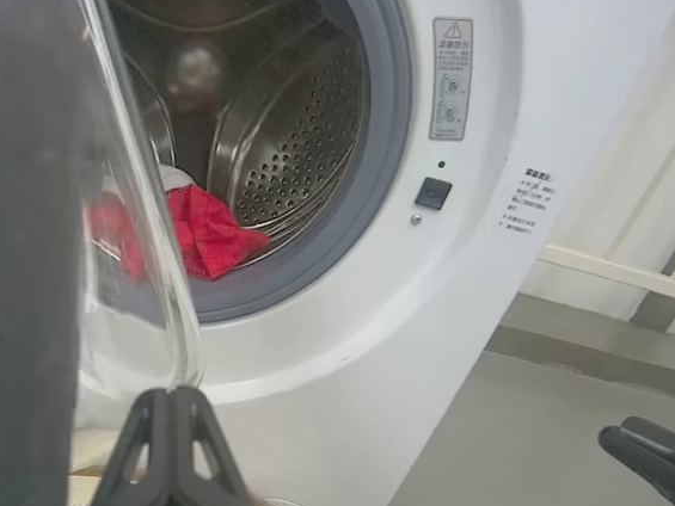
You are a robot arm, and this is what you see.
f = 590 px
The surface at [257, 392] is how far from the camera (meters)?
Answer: 0.515 meters
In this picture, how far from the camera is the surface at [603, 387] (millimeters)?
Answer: 1403 millimeters
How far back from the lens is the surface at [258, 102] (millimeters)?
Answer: 740 millimeters
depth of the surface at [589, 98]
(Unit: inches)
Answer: 17.7 inches
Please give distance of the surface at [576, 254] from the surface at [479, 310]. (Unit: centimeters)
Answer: 110.4 centimeters
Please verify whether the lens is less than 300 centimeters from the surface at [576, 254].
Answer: yes
